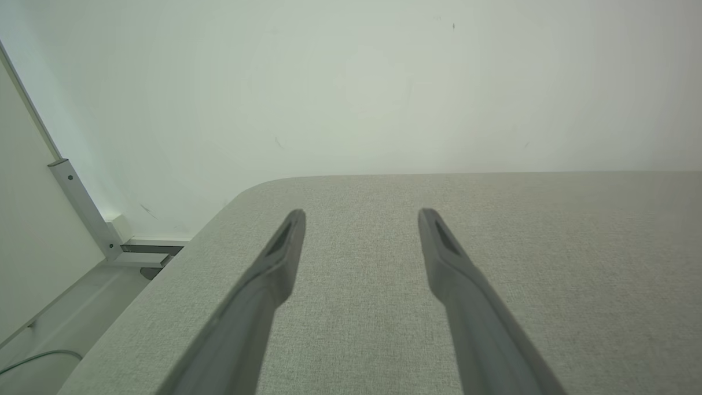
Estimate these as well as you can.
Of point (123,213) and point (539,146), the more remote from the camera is point (123,213).
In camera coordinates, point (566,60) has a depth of 56.1 centimetres.
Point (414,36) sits 58.4 centimetres from the camera.
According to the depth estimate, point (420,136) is 67.0 centimetres from the camera.
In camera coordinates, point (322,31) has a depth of 60.5 centimetres.
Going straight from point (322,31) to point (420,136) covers 31.3 centimetres.
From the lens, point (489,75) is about 59.5 centimetres away.
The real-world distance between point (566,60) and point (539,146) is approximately 18.3 centimetres.
